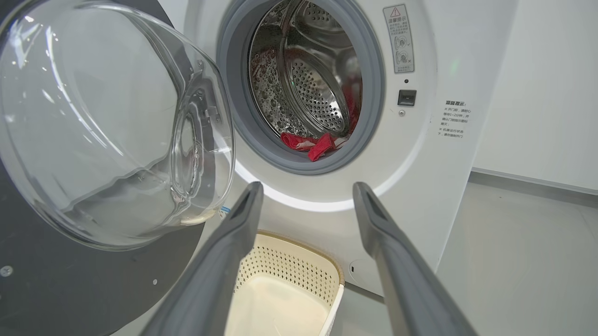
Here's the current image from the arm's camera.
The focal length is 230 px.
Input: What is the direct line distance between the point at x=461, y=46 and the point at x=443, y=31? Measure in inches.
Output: 1.0 inches
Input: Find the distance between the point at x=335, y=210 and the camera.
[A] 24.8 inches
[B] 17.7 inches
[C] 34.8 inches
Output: B
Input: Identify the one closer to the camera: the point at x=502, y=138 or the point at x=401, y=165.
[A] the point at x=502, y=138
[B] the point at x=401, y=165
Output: B
